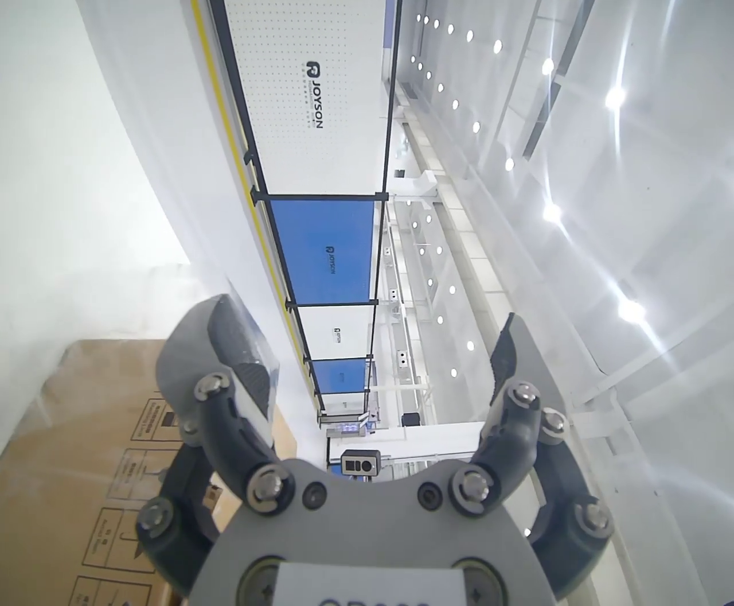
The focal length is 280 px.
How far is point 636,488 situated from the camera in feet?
11.271

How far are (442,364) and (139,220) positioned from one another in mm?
6816

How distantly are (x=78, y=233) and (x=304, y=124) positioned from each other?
211.1 centimetres

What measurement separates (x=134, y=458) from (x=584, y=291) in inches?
215.92

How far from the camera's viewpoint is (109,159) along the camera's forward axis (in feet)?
0.933

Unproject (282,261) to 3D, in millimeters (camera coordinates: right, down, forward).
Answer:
(-951, -434, 2859)

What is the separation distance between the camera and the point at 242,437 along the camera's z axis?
0.228ft

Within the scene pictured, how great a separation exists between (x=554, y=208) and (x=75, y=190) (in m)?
5.942

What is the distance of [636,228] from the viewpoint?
11.648 ft

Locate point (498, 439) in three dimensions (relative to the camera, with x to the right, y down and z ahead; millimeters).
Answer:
(32, 35, 70)

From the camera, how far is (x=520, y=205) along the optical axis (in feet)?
17.979

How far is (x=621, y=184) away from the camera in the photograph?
12.072 ft

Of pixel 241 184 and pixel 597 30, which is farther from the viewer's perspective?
pixel 597 30

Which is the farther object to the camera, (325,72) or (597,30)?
(597,30)

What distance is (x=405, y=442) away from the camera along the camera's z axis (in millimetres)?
5696

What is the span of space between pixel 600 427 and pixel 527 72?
6290 millimetres

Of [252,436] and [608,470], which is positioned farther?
[608,470]

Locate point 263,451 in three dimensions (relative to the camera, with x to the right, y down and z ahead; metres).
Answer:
(-0.028, 0.038, 0.069)

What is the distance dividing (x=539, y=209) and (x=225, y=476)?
20.399ft

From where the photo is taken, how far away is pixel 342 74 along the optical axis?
1758 mm

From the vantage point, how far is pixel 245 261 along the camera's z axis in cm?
213.8

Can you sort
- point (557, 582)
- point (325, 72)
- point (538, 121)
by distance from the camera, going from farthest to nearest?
point (538, 121) → point (325, 72) → point (557, 582)

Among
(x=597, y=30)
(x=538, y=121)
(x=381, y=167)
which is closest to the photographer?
(x=381, y=167)
